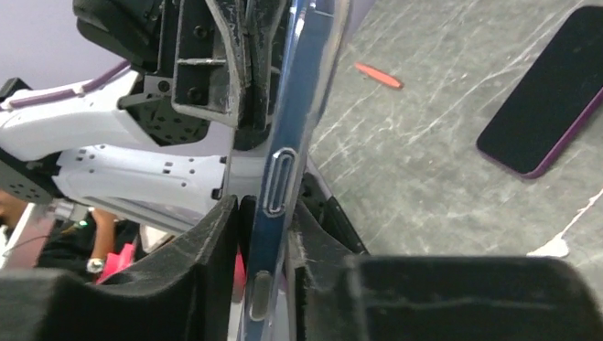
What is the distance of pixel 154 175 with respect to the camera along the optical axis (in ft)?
1.467

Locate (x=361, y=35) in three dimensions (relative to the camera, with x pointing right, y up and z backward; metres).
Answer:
(0.102, 0.231, -0.674)

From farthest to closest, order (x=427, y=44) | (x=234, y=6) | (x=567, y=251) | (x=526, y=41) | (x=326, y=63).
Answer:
(x=427, y=44) → (x=526, y=41) → (x=567, y=251) → (x=234, y=6) → (x=326, y=63)

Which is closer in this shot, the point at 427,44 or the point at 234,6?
the point at 234,6

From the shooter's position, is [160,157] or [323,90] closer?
[323,90]

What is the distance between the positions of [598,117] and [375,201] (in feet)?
0.751

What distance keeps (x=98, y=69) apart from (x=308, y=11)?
0.712m

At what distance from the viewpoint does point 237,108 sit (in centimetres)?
13.7

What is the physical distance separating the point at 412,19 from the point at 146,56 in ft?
1.363

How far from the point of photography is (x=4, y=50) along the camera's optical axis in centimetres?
63.5

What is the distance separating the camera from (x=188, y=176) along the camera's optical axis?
1.480 feet

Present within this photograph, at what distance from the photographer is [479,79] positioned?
41.6cm

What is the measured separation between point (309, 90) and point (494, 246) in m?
0.293

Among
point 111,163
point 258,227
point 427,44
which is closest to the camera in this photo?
point 258,227

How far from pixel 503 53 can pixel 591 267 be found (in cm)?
22.5

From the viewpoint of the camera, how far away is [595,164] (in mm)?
293

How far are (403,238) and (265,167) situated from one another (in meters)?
0.338

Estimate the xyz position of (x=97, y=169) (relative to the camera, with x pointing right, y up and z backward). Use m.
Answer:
(-0.235, 0.001, -0.443)

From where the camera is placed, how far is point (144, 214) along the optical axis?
26.48 inches

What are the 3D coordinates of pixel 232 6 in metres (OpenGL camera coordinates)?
(-0.028, 0.066, -0.156)

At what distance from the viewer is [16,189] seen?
1.440ft

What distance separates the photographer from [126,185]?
45.3cm

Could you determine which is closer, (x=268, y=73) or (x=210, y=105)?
(x=268, y=73)
